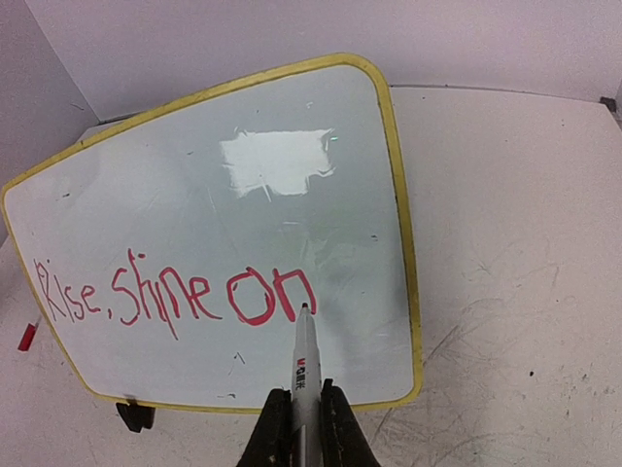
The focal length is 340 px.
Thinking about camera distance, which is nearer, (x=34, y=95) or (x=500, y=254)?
(x=500, y=254)

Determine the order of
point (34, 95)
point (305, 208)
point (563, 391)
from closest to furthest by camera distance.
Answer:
point (305, 208) < point (563, 391) < point (34, 95)

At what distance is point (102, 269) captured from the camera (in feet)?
0.650

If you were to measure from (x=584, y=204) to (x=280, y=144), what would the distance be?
1.062 feet

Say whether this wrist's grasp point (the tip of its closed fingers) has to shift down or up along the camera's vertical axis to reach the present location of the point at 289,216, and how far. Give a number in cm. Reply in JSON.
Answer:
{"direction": "up", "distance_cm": 6.1}

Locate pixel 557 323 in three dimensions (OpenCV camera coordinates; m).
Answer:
(0.209, 0.072, 0.215)

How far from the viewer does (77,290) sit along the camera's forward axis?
0.209m

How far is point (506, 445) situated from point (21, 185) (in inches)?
15.96

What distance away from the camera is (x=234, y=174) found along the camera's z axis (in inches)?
6.44

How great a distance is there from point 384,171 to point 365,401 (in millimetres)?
143

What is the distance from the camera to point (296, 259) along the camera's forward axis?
17.3 centimetres

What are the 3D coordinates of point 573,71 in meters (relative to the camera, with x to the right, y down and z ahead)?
(0.420, -0.255, 0.358)

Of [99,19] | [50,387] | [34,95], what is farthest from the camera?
[34,95]

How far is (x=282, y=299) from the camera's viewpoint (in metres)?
0.182

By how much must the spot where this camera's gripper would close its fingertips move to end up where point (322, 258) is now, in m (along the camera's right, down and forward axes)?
(0.007, -0.040, 0.077)

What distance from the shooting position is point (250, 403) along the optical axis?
212 mm

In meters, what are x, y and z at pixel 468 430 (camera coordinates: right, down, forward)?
(0.119, 0.140, 0.194)

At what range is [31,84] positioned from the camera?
1.857ft

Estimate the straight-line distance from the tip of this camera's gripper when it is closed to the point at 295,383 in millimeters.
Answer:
8

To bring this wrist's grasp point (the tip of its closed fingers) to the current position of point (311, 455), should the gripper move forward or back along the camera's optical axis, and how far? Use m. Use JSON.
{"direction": "back", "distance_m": 0.026}

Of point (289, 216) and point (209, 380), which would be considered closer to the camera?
point (289, 216)

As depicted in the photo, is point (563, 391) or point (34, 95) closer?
point (563, 391)

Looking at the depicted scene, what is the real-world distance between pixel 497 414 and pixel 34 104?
993 millimetres

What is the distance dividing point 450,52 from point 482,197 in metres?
0.273

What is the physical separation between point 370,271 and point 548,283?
0.192m

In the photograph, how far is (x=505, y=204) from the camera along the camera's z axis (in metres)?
0.292

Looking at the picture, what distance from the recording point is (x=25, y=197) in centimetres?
19.3
